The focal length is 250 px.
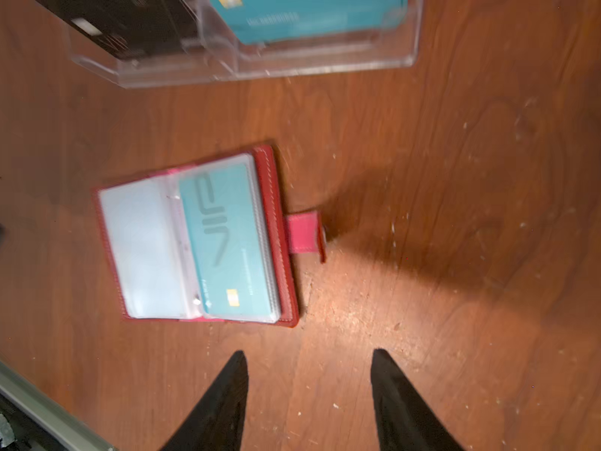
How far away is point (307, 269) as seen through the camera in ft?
0.50

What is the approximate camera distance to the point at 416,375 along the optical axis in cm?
13.9

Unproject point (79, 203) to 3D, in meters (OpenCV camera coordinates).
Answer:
(-0.190, -0.018, 0.225)

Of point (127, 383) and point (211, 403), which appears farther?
point (127, 383)

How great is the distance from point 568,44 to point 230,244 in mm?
180

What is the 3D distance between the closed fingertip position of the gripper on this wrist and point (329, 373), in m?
0.08

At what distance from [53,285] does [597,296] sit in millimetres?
403

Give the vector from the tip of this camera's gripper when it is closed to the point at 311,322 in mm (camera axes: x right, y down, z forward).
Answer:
(5, 7, 63)

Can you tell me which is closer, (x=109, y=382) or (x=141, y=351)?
(x=141, y=351)

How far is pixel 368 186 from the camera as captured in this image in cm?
13.3

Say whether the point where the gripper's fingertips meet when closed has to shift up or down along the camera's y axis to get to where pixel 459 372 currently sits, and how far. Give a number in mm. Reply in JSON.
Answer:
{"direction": "down", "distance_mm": 23}

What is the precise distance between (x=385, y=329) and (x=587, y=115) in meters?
0.13

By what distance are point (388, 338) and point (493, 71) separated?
13.2 cm

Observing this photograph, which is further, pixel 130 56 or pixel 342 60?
pixel 130 56

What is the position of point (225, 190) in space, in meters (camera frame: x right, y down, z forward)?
(-0.044, -0.019, 0.153)

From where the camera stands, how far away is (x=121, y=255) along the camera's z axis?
0.20m

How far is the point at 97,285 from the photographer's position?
0.765 ft

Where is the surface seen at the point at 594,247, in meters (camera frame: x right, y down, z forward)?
(0.125, 0.009, 0.103)

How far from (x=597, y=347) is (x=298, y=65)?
0.617 ft

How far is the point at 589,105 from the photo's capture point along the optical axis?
0.317 feet

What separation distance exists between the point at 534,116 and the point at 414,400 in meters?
0.12

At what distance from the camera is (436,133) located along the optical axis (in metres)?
0.12

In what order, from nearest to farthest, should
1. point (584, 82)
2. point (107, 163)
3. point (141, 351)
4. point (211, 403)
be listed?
point (211, 403)
point (584, 82)
point (107, 163)
point (141, 351)

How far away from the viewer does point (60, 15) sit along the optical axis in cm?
14.1

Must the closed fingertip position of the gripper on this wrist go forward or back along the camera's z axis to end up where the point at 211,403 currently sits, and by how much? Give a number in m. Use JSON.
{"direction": "back", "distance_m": 0.026}

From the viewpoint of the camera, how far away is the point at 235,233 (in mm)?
154

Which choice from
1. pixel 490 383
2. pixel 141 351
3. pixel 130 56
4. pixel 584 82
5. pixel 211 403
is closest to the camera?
pixel 211 403
